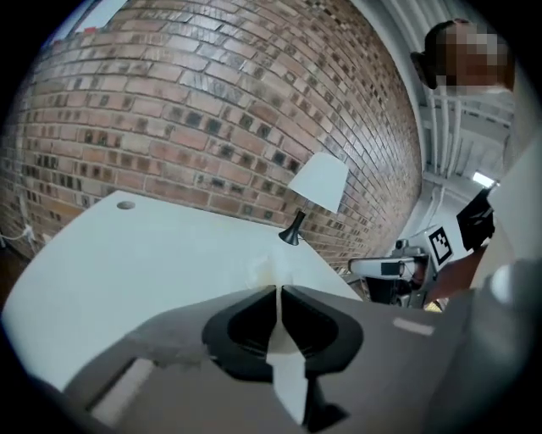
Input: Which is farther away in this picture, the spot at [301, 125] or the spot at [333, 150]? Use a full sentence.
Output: Comparing the spot at [333, 150] and the spot at [301, 125], the more distant object is the spot at [333, 150].
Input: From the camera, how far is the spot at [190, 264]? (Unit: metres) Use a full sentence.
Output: Seen from the camera, the spot at [190, 264] lies at a depth of 0.225 meters.
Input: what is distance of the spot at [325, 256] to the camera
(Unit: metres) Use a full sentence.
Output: Relative to the camera, the spot at [325, 256] sits at a depth of 0.990 meters.
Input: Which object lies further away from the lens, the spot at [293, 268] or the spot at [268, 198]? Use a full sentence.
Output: Of the spot at [293, 268] and the spot at [268, 198], the one sitting further away is the spot at [268, 198].
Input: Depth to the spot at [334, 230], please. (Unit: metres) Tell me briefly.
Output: The spot at [334, 230] is at a depth of 0.871 meters.
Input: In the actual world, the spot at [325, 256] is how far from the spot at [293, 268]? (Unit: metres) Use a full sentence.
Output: The spot at [325, 256] and the spot at [293, 268] are 0.724 meters apart.
